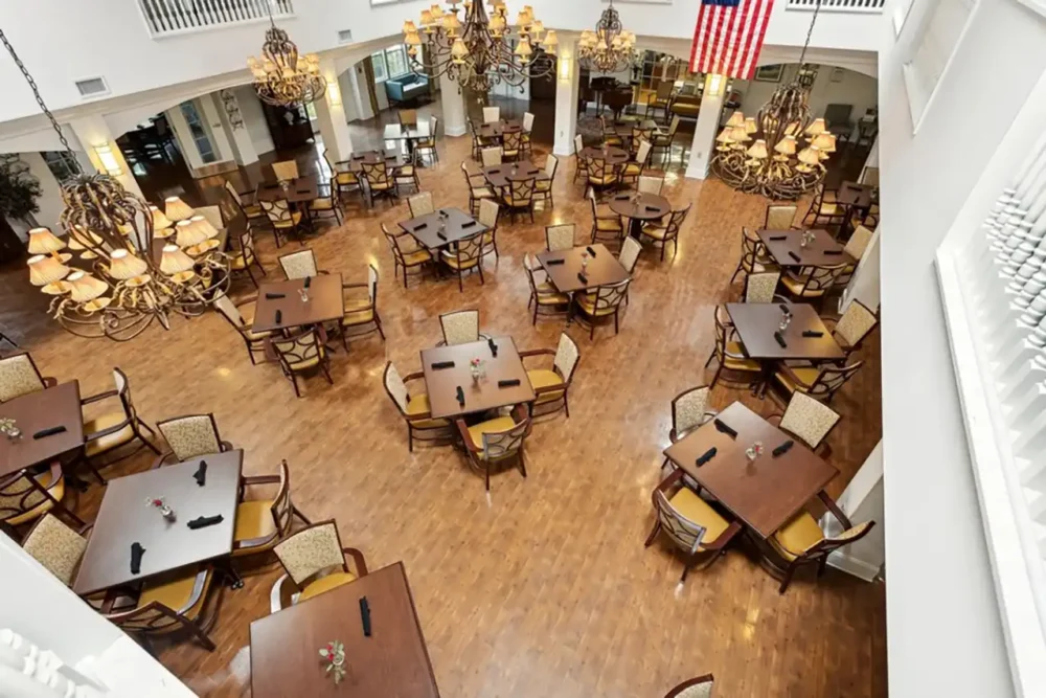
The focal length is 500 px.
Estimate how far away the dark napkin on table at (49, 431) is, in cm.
493.4
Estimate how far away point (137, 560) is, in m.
3.93
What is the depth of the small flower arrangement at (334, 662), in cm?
332.8
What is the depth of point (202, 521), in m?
4.19
